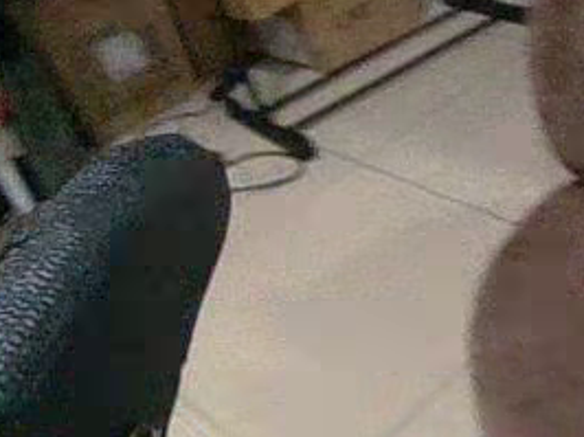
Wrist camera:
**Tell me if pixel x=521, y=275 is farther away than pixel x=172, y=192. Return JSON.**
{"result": true}

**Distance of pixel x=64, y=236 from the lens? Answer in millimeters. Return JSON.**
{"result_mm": 75}

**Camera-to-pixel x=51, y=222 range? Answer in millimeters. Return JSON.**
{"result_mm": 77}

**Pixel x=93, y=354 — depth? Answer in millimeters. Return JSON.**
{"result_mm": 72}

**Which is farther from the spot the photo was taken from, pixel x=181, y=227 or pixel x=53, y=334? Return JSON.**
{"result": "pixel x=181, y=227"}

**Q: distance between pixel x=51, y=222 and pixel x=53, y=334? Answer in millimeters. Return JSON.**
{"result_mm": 13}

